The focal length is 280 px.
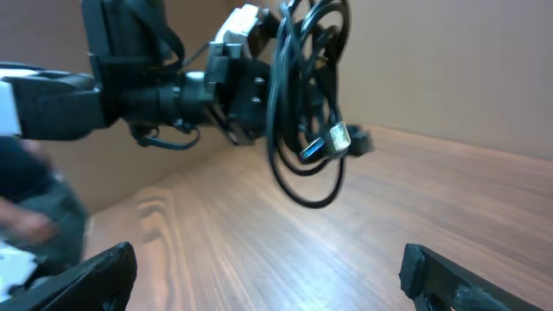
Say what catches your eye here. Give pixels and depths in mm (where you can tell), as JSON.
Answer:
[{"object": "pale wall", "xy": [449, 60], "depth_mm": 524}, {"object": "cables", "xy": [301, 103]}]

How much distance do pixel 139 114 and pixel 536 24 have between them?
54.7 centimetres

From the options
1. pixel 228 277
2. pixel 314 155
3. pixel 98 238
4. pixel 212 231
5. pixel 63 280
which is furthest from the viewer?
pixel 98 238

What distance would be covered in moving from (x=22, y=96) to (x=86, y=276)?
260mm

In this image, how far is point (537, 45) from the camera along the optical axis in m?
0.410

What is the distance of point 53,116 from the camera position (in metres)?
0.253

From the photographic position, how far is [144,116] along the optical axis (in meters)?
0.279

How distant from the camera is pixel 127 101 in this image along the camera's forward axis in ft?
0.902

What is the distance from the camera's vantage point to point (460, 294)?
0.224ft

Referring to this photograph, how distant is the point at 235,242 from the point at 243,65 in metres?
0.377

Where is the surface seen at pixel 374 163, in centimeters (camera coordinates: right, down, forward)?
(22.2, 1.9, 61.6)

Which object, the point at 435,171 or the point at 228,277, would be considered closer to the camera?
the point at 228,277

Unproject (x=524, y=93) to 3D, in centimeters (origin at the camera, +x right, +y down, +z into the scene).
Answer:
(40.8, -10.0, 45.2)

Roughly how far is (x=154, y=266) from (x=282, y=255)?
0.267 m

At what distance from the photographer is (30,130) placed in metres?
0.254

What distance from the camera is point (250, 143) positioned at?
29.3 cm

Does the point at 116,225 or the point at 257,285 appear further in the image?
the point at 116,225

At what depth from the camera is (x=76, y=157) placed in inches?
31.65
